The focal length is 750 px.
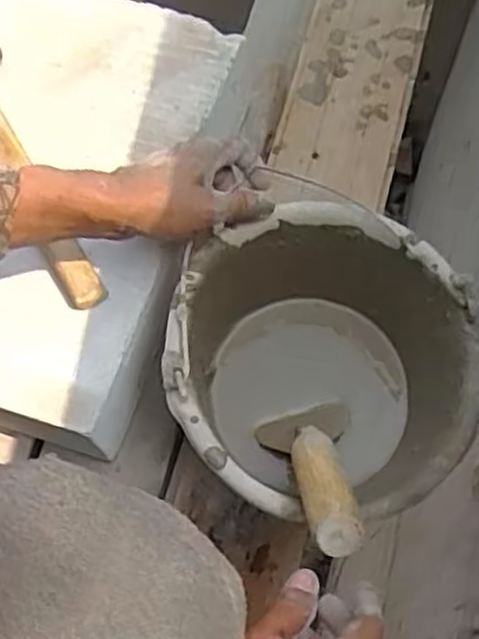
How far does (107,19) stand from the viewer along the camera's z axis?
2.397 feet

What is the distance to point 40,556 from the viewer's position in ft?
0.706

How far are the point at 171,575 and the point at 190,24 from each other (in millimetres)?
594

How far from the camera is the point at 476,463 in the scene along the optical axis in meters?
0.982

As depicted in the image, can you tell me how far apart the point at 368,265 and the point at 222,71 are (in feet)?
0.735

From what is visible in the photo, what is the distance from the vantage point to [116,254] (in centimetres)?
62.4

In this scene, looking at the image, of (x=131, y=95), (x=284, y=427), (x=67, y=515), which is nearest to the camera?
(x=67, y=515)

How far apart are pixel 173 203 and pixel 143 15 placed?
26.3cm

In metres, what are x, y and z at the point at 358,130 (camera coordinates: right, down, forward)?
(0.130, -0.205, 0.859)

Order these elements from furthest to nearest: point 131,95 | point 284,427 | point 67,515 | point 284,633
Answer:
1. point 131,95
2. point 284,427
3. point 284,633
4. point 67,515

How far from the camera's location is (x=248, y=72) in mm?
812

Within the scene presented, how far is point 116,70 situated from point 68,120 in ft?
0.214

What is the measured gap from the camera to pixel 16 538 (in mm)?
218

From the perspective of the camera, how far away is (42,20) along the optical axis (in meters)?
0.746

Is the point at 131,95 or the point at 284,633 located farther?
the point at 131,95

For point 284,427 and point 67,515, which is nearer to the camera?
point 67,515

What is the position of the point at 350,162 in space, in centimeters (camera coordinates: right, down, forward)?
(12.0, -16.8, 84.4)

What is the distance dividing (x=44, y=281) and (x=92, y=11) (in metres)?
0.282

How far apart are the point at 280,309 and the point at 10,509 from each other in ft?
1.631

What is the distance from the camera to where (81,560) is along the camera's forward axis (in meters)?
0.221

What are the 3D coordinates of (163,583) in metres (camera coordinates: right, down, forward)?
(-0.025, 0.085, 0.235)

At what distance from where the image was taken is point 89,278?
0.610 metres
